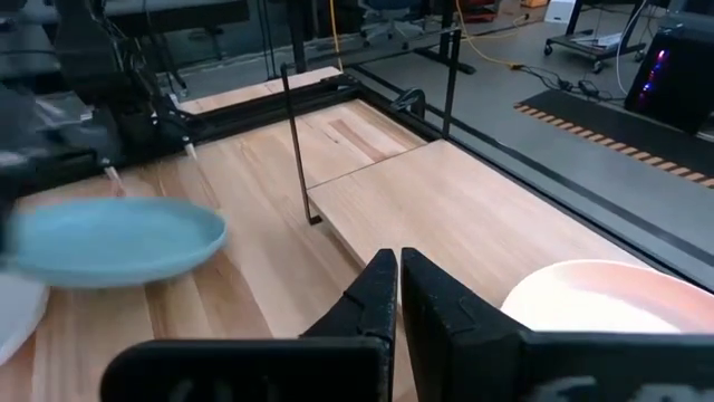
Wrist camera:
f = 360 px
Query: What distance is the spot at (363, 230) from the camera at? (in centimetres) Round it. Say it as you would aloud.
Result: Thirty-five centimetres.
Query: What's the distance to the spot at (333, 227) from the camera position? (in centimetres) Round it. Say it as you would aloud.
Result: Thirty-six centimetres.
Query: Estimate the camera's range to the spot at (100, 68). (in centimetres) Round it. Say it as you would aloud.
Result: Forty-three centimetres.
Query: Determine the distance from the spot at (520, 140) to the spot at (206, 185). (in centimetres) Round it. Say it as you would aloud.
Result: Two hundred ten centimetres.
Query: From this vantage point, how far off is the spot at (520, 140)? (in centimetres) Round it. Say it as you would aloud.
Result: Two hundred nineteen centimetres.
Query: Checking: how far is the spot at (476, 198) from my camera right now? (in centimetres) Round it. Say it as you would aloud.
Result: Thirty-nine centimetres.
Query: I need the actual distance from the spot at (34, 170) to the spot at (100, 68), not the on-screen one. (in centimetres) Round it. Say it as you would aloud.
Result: Eighteen centimetres.
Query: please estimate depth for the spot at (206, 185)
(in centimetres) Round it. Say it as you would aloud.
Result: Forty-eight centimetres.
